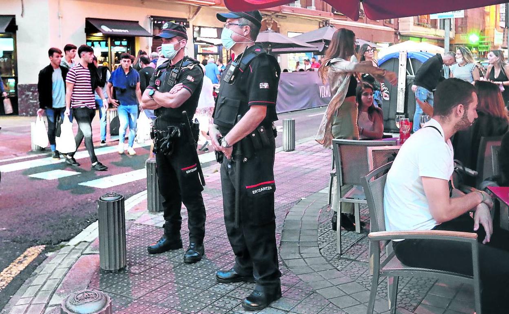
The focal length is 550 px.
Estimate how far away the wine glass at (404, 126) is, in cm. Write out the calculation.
Endpoints: (405, 117), (405, 133)
Physical size ≈ 14.2 cm
Apparent size = 133 - 117 = 16 px
Distance = focal length × physical size / apparent size = 550 × 14.2 / 16 = 488.1 cm
